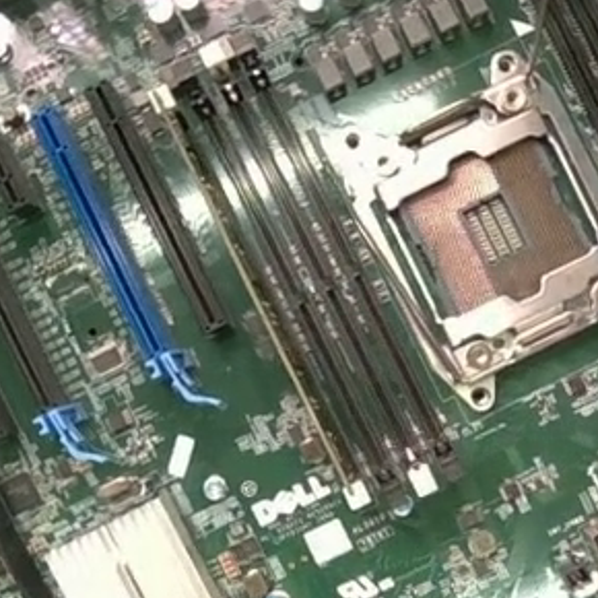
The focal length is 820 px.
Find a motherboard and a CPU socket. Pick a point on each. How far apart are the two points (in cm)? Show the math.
Motherboard: at (271, 293), depth ≈ 26.9 cm
CPU socket: at (485, 215), depth ≈ 26.7 cm
Offset in the image plane ≈ 7.5 cm
Depth offset = 26.9 - 26.7 = 0.2 cm
Straight-line distance = √(offset in the image plane² + depth offset²) = √(7.5² + 0.2²) = 7.5 cm
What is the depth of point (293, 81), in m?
0.270
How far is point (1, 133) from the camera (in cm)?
27.4
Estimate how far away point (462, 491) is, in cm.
27.2
